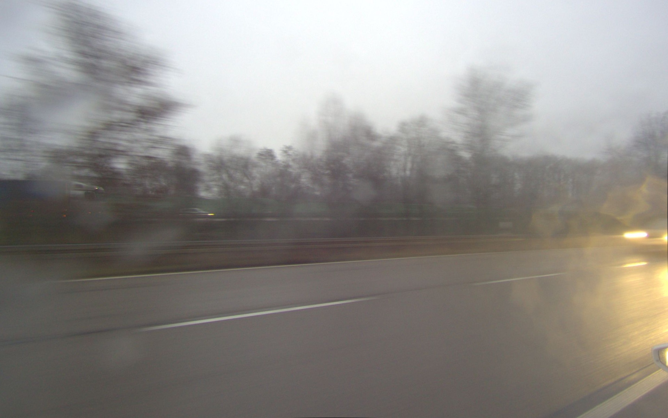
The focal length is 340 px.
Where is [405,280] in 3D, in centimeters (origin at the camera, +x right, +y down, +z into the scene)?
(149, 142, 740)

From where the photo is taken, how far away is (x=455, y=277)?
26.0ft

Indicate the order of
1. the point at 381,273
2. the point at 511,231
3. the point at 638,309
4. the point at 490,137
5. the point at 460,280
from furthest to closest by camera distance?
the point at 490,137 → the point at 511,231 → the point at 381,273 → the point at 460,280 → the point at 638,309

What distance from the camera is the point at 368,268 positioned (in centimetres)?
884

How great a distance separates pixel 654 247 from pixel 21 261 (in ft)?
72.3

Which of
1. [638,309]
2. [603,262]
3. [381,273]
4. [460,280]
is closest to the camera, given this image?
[638,309]

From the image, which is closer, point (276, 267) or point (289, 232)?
point (276, 267)

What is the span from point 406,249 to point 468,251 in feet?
7.92

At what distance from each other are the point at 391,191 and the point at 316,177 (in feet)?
23.6

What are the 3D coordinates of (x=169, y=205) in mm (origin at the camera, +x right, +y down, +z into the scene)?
(-7290, -251, 15001)

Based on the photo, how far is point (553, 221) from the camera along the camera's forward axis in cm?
1805

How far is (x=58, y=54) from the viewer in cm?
112

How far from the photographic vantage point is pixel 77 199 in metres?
11.1

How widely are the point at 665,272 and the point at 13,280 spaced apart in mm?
15263

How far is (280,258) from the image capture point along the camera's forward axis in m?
9.72

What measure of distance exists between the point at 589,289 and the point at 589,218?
15.9 m

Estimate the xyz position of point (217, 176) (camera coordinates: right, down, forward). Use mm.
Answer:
(-9830, -2753, 28249)

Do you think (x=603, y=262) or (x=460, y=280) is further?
(x=603, y=262)

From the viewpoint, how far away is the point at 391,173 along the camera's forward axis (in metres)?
29.7

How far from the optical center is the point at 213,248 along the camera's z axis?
9534 mm

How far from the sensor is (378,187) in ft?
84.8

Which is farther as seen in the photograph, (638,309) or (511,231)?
(511,231)

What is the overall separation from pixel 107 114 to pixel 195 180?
16.9 m
